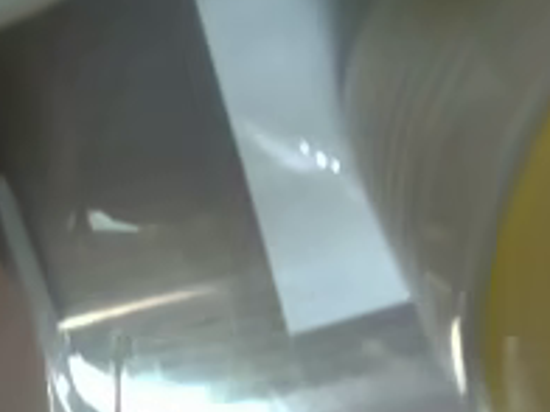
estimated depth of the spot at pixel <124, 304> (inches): 6.9
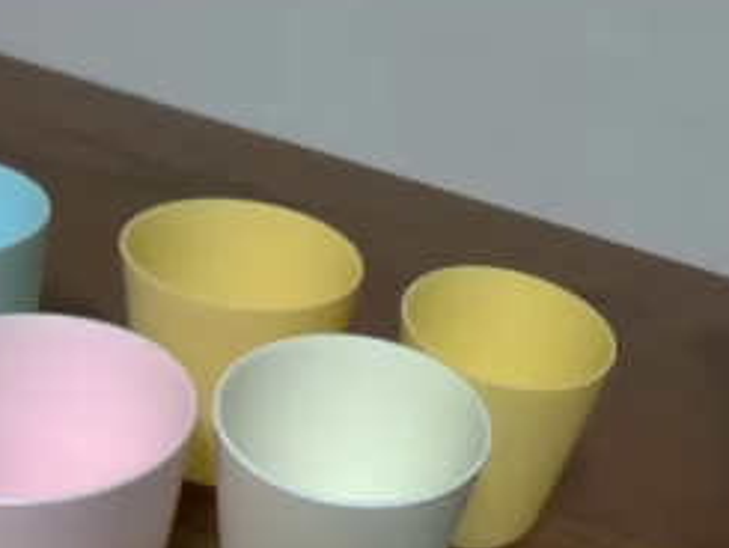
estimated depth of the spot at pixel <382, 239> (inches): 22.4
